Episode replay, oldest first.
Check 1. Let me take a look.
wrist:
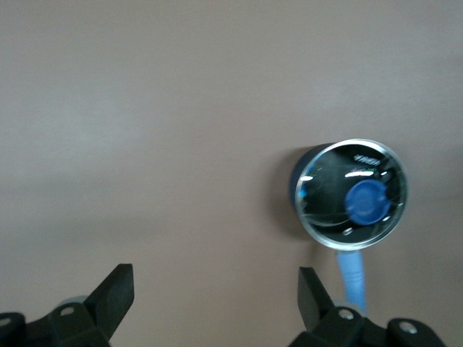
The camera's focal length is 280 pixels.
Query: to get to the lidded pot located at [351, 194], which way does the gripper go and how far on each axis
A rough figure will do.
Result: 17 centimetres right / 2 centimetres up / 23 centimetres forward.
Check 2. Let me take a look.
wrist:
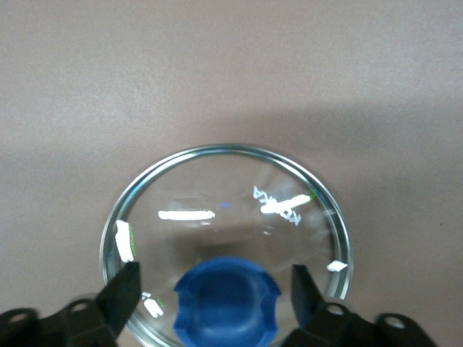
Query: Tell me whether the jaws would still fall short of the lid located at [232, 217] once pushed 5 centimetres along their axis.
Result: Nope.
